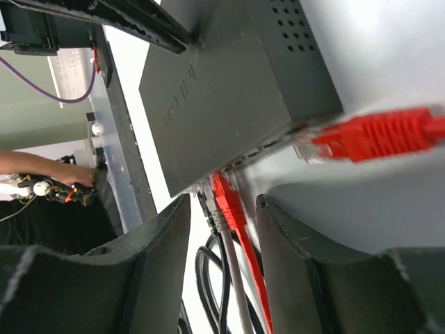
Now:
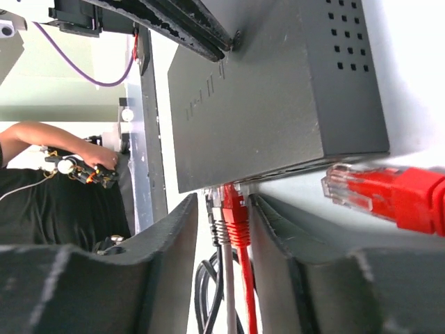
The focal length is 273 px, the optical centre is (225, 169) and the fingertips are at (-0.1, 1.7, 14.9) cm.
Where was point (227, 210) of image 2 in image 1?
[219, 198]
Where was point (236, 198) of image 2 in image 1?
[225, 185]
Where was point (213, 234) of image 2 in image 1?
[211, 226]
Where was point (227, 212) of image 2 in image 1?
[220, 200]
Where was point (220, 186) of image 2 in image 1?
[209, 178]
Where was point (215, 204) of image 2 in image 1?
[208, 196]
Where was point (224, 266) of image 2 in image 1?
[227, 252]
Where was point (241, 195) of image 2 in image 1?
[230, 181]
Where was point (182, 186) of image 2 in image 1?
[173, 190]
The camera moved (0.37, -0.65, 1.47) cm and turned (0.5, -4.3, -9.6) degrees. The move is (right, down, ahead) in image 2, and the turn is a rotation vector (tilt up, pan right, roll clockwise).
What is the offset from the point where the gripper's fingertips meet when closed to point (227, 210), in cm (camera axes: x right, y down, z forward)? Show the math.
Same point in image 1: (219, 198)
Lens distortion: small
Without the rotation = (219, 198) rotated by (-0.5, 4.3, 9.6) degrees = (234, 201)
Parallax in y = 201 - 210 = -9 px, too small to triangulate
Estimated depth ≈ 15.2 cm
Right of the camera = (x - centre x) * depth / focal length = (227 - 225) * 15.2 / 273 = 0.1 cm
Down from the camera = (y - centre y) * depth / focal length = (210 - 169) * 15.2 / 273 = 2.3 cm
From the fingertips = (right, down, depth) - fingertips = (0.1, 2.3, 15.2) - (-0.1, 1.7, 14.9) = (0.2, 0.6, 0.3) cm
Between the fingers? yes
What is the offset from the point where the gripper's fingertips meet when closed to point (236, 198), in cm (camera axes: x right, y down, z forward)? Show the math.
Same point in image 1: (225, 185)
Lens distortion: small
Without the rotation = (225, 185) rotated by (-0.5, 4.3, 9.6) degrees = (243, 189)
Parallax in y = 189 - 198 = -9 px, too small to triangulate
Estimated depth ≈ 14.8 cm
Right of the camera = (x - centre x) * depth / focal length = (236 - 225) * 14.8 / 273 = 0.6 cm
Down from the camera = (y - centre y) * depth / focal length = (198 - 169) * 14.8 / 273 = 1.6 cm
From the fingertips = (right, down, depth) - fingertips = (0.6, 1.6, 14.8) - (-0.1, 1.7, 14.9) = (0.7, -0.1, -0.1) cm
Between the fingers? yes
